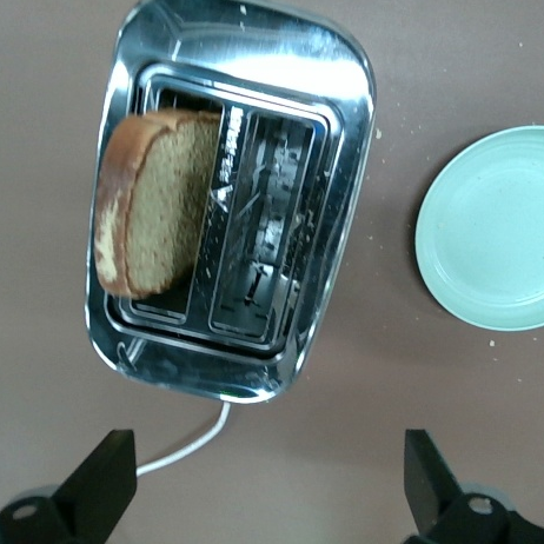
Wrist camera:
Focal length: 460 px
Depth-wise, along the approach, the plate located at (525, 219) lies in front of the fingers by 286 mm.
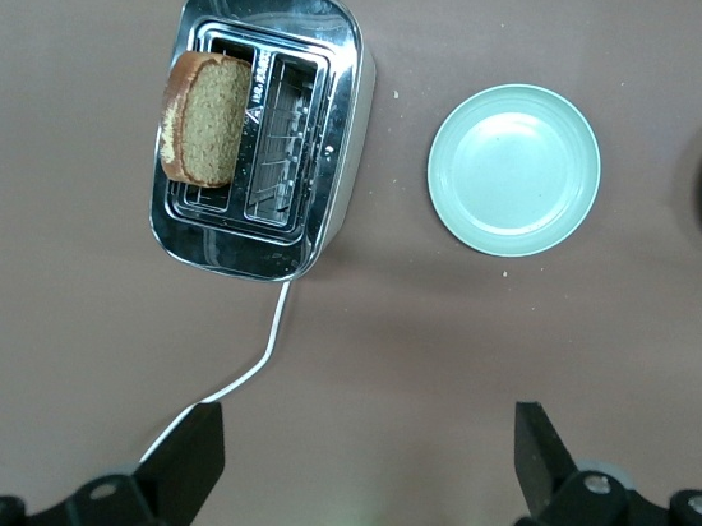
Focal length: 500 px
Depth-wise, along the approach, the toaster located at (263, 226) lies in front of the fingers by 260 mm.
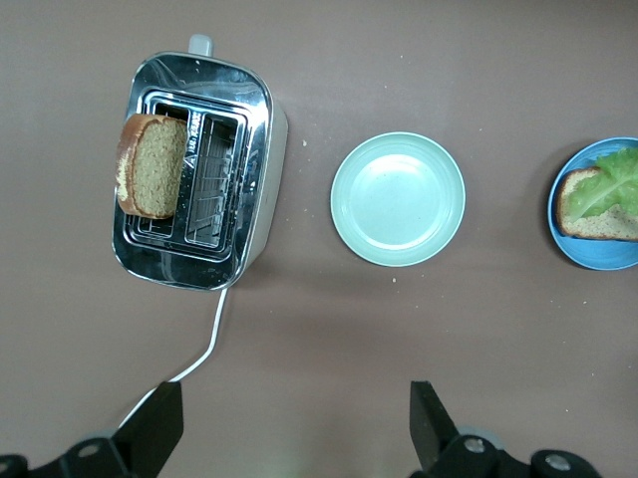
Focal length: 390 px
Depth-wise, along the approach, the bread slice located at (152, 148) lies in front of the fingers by 225 mm.
